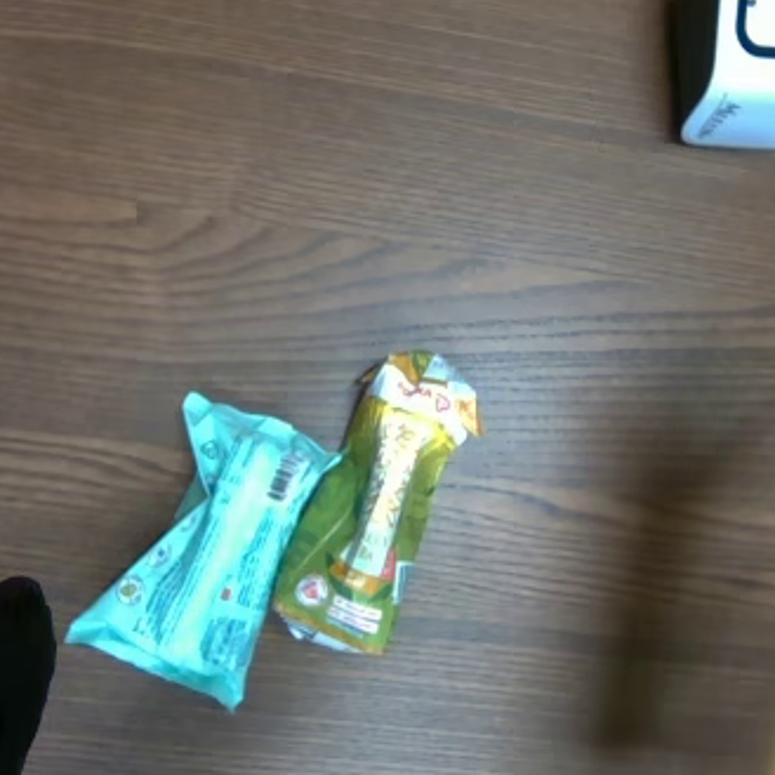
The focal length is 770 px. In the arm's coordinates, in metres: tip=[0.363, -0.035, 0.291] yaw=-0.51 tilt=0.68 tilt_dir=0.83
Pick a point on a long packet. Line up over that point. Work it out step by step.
Long packet: pixel (352, 552)
Going straight down, the gripper lands at: (331, 541)
Error right in the image ≈ 0.010 m
Error up in the image ≈ -0.005 m
Image right, in the arm's axes = (cos(yaw), sin(yaw)) = (cos(-0.51), sin(-0.51)) = (0.873, -0.488)
Image up, in the arm's axes = (-sin(yaw), cos(yaw)) = (0.488, 0.873)
Move = error right · image right + error up · image up = 0.010 · (0.873, -0.488) + (-0.005) · (0.488, 0.873) = (0.006, -0.009) m
Target = tip + move = (0.363, -0.035) + (0.006, -0.009) = (0.369, -0.044) m
Length of the move = √(0.006² + (-0.009)²) = 0.011 m
Lined up to begin with (within 0.02 m)? 0.011 < 0.02, so yes
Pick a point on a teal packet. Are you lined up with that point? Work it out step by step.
Teal packet: pixel (173, 620)
Going straight down, the gripper lands at: (331, 541)
Error right in the image ≈ -0.067 m
Error up in the image ≈ -0.035 m
Image right, in the arm's axes = (cos(yaw), sin(yaw)) = (cos(-0.51), sin(-0.51)) = (0.873, -0.488)
Image up, in the arm's axes = (-sin(yaw), cos(yaw)) = (0.488, 0.873)
Move = error right · image right + error up · image up = -0.067 · (0.873, -0.488) + (-0.035) · (0.488, 0.873) = (-0.076, 0.002) m
Target = tip + move = (0.363, -0.035) + (-0.076, 0.002) = (0.287, -0.033) m
Length of the move = √((-0.076)² + 0.002²) = 0.076 m
Lined up (within 0.02 m)? 0.076 ≥ 0.02, so no
